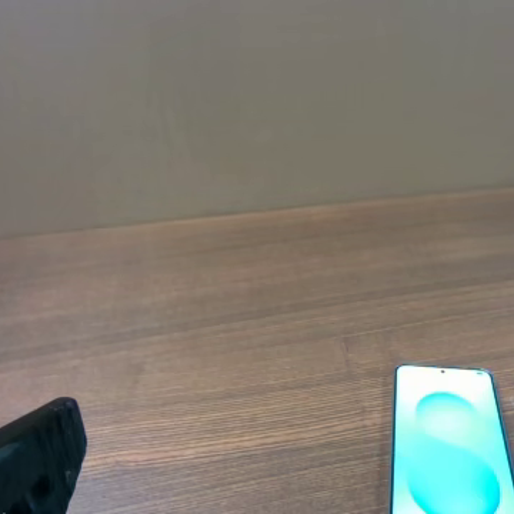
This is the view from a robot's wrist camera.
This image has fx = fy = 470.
Question: distance left right from fingers to the phone located at (451, 477)? Give it in mm. Count right as positive.
Answer: 80

Question: What distance along the pointing axis separates the jaws from the phone located at (451, 477)? Give it in mm.
Answer: 111

